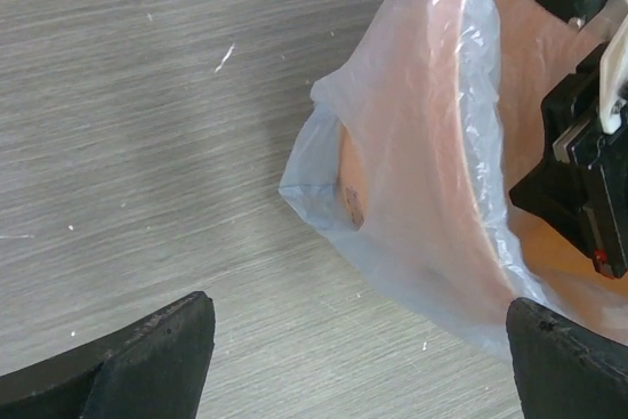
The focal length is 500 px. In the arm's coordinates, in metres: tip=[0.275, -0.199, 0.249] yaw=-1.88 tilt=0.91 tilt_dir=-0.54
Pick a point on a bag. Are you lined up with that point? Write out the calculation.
Bag: pixel (436, 57)
Going straight down, the gripper lands at: (275, 272)
Offset right in the image ≈ 0.021 m
Offset up in the image ≈ 0.074 m
Image right, in the arm's axes = (cos(yaw), sin(yaw)) = (cos(-1.88), sin(-1.88)) = (-0.304, -0.953)
Image up, in the arm's axes = (-sin(yaw), cos(yaw)) = (0.953, -0.304)
Move = offset right × image right + offset up × image up = 0.021 × (-0.304, -0.953) + 0.074 × (0.953, -0.304) = (0.064, -0.043) m
New position = tip + move = (0.275, -0.199) + (0.064, -0.043) = (0.339, -0.242) m
Length of the move = √(0.064² + (-0.043)²) = 0.077 m
Lined up (within 0.02 m)? 0.077 ≥ 0.02, so no
